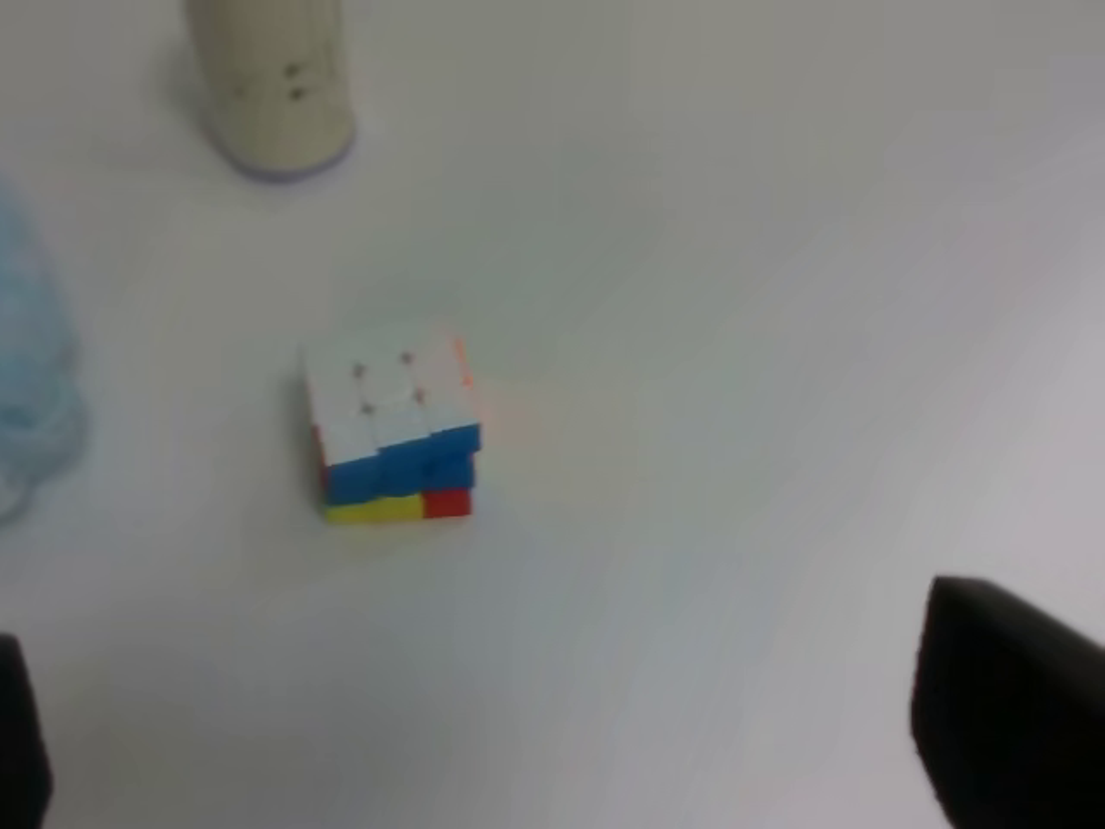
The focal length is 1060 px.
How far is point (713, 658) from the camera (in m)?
0.41
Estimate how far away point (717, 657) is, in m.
0.41
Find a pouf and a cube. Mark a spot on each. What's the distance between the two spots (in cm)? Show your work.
Pouf: at (31, 370), depth: about 43.5 cm
Cube: at (394, 423), depth: about 40.7 cm
Offset across the image: about 15.3 cm
Depth offset = 43.5 - 40.7 = 2.8 cm
Distance = sqrt(offset across the image^2 + depth offset^2) = sqrt(15.3^2 + 2.8^2) = 15.6 cm
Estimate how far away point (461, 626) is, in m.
0.41
